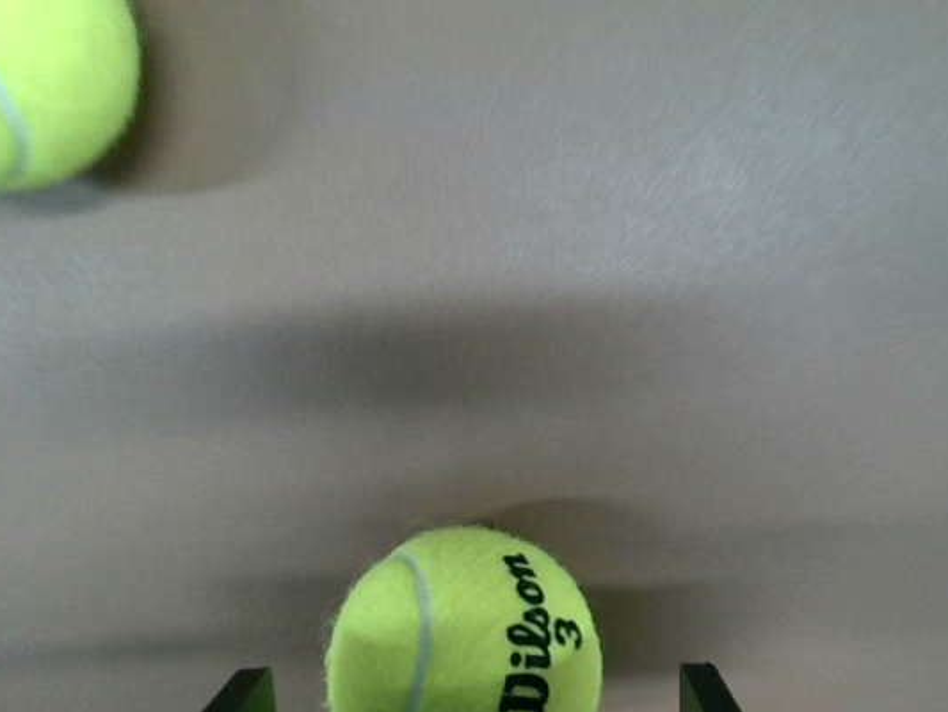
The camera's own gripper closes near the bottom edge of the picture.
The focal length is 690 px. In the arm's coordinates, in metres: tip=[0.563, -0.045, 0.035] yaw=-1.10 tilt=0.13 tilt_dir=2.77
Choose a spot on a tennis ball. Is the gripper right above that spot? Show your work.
Tennis ball: at (466, 657)
Spot straight below the gripper: (478, 680)
Offset right in the image ≈ 0.000 m
Offset up in the image ≈ 0.015 m
Image right, in the arm's axes = (cos(yaw), sin(yaw)) = (cos(-1.10), sin(-1.10)) = (0.454, -0.891)
Image up, in the arm's axes = (-sin(yaw), cos(yaw)) = (0.891, 0.454)
Move = offset right × image right + offset up × image up = 0.000 × (0.454, -0.891) + 0.015 × (0.891, 0.454) = (0.013, 0.007) m
Target = tip + move = (0.563, -0.045) + (0.013, 0.007) = (0.576, -0.038) m
Distance to move = √(0.013² + 0.007²) = 0.015 m
Lined up (within 0.02 m)? 0.015 < 0.02, so yes
